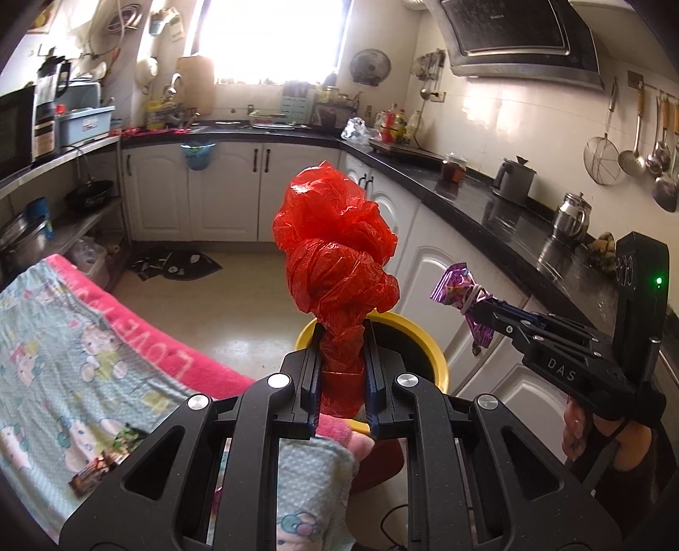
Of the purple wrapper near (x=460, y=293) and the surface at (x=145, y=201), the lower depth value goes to the purple wrapper near (x=460, y=293).
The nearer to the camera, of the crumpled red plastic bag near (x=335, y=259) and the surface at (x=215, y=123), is the crumpled red plastic bag near (x=335, y=259).
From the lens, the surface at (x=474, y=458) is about 5.2 cm away.
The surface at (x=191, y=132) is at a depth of 104.9 cm.
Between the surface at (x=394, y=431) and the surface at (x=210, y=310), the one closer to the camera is the surface at (x=394, y=431).
